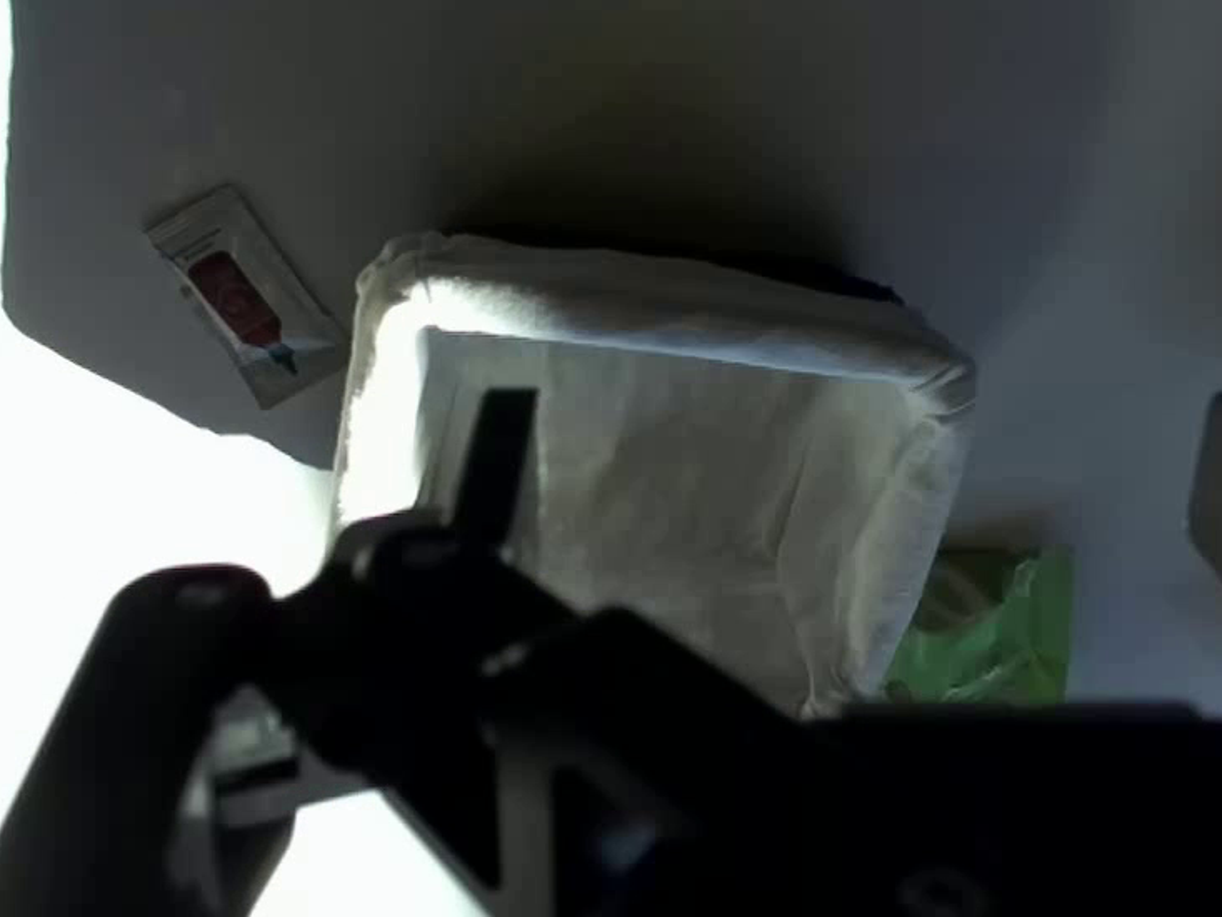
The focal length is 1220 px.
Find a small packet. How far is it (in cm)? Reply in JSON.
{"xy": [247, 294], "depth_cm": 42.0}
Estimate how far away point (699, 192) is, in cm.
41.5
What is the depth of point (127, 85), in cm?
38.9
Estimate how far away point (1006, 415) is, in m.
0.460
